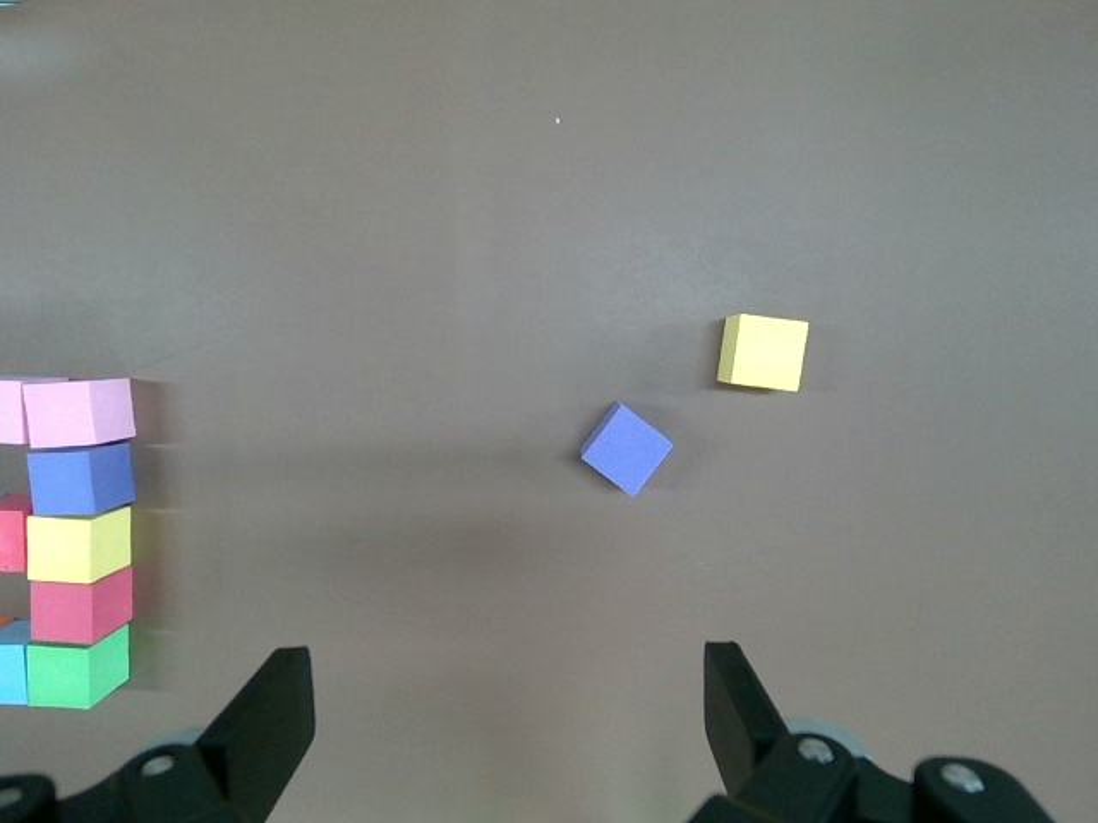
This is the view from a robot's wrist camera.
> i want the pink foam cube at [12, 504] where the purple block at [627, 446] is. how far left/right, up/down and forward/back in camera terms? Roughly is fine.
593 mm right, then 60 mm up, then 47 mm back.
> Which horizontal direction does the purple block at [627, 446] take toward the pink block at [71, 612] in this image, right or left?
Left.
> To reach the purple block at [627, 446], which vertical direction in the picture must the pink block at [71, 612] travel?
Up.
